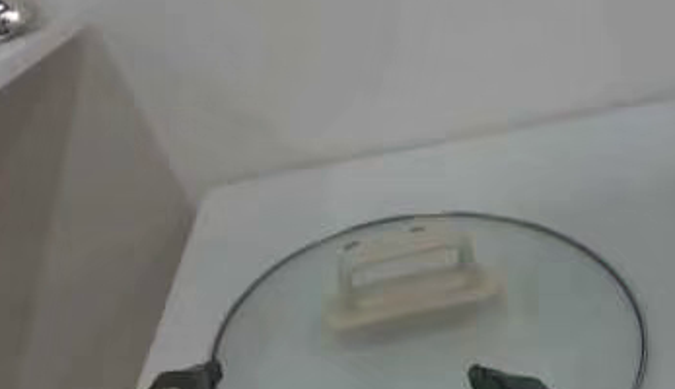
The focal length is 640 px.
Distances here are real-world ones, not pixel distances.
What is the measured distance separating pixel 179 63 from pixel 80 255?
10.63 inches

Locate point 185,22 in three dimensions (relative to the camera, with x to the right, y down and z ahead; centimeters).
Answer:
(-15.0, -16.9, 63.2)

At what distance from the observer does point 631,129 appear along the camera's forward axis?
2.016ft

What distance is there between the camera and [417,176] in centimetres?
62.1

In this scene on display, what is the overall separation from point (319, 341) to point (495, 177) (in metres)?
0.249

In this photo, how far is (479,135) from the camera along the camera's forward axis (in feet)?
2.219

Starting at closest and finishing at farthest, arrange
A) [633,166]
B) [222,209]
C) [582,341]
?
[582,341]
[633,166]
[222,209]

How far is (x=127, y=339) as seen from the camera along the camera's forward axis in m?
0.802

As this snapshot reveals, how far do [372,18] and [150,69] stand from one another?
23.0 centimetres

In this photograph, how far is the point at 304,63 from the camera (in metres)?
0.651

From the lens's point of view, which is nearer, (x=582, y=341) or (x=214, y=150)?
(x=582, y=341)

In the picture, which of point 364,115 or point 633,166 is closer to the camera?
point 633,166

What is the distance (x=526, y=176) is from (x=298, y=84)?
0.244 meters

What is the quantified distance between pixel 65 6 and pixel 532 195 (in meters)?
0.476

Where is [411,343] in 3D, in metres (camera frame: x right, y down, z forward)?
(0.048, 0.098, 0.418)

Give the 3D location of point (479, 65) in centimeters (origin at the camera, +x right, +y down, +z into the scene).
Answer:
(14.2, -13.0, 65.2)

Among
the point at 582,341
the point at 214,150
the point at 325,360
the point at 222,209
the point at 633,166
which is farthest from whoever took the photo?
the point at 214,150

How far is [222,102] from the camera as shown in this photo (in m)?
0.668

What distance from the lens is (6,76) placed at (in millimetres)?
481

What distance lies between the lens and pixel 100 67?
2.137 feet

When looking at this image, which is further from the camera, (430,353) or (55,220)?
(55,220)

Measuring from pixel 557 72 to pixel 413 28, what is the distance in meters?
0.155

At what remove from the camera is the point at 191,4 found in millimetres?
625
